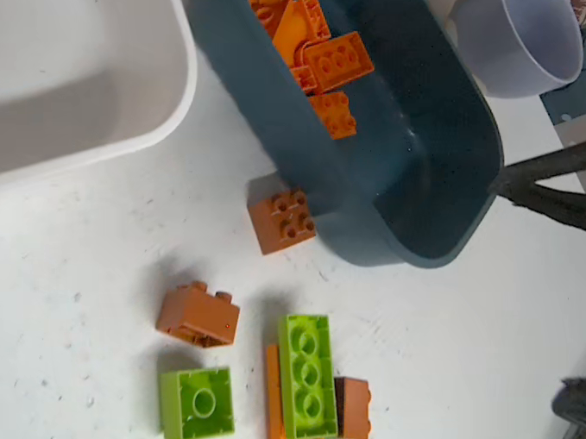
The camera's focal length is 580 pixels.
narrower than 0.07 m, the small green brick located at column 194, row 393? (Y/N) Y
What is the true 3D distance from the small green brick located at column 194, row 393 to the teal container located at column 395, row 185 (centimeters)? 23.2 cm
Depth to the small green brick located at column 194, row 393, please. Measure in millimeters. 298 mm
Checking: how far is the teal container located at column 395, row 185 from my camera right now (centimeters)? 44.9 cm
